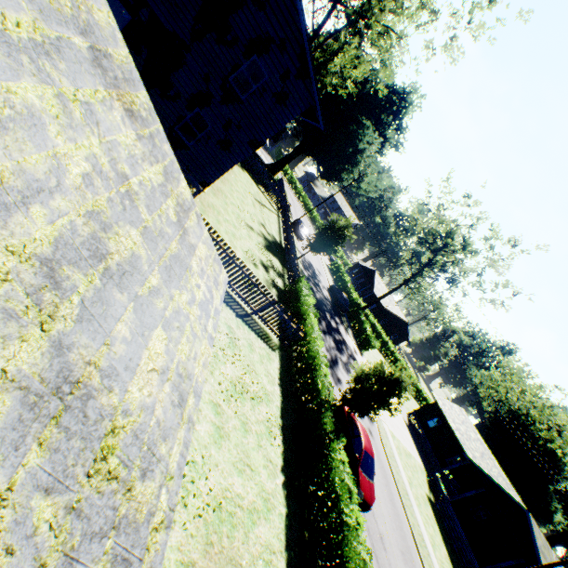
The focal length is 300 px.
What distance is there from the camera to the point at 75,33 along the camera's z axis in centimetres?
240

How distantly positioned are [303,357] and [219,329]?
19.3 ft

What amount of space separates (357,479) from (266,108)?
713 inches

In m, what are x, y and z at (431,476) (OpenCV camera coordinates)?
(15.16, 19.78, 31.00)

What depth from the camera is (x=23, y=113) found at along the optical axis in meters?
1.69

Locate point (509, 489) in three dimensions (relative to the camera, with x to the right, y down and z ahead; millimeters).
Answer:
(25056, 22811, 33655)

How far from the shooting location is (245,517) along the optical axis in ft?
27.6

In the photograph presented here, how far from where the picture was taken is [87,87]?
237 centimetres

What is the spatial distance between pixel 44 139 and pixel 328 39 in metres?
41.5

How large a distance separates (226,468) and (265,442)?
2506 millimetres

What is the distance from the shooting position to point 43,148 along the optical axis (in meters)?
1.76

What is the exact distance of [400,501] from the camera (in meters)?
20.3

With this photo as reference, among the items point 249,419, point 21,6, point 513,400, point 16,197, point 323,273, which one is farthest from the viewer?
point 513,400

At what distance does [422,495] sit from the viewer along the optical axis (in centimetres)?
2590

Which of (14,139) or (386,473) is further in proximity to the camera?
(386,473)

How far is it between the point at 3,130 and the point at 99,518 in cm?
208

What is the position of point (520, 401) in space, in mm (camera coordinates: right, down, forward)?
(43251, 21459, 55520)

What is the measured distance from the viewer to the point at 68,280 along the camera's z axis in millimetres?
1704

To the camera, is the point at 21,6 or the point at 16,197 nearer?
the point at 16,197

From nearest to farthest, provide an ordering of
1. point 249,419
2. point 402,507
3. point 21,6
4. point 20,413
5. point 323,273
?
point 20,413
point 21,6
point 249,419
point 402,507
point 323,273

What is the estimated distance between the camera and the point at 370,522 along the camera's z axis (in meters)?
14.8

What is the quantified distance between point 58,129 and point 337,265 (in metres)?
52.8

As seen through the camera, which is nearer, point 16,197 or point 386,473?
point 16,197
